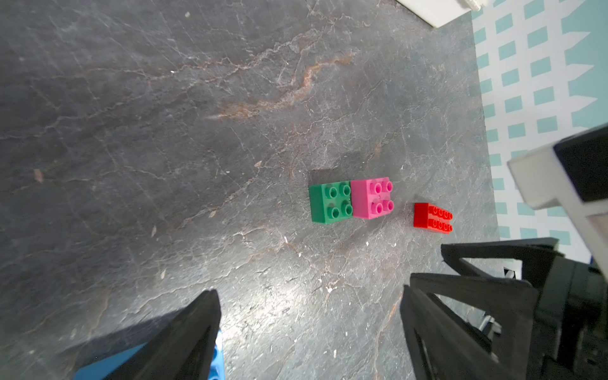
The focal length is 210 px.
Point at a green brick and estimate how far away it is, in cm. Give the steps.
Location: (330, 195)
Edges: (310, 205), (351, 201)
Apparent size = sqrt((351 - 310)**2 + (205 - 201)**2) = 41 px
Physical size ~ 3.7 cm
Distance = focal length * physical size / apparent size = 210 * 3.7 / 41 = 19.0 cm
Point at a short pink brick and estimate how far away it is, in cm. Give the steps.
Location: (370, 192)
Edges: (351, 200), (390, 197)
Apparent size = sqrt((390 - 351)**2 + (200 - 197)**2) = 39 px
Physical size ~ 3.6 cm
Distance = focal length * physical size / apparent size = 210 * 3.6 / 39 = 19.4 cm
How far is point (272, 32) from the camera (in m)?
0.180
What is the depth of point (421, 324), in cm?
8.0
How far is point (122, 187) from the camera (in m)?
0.118
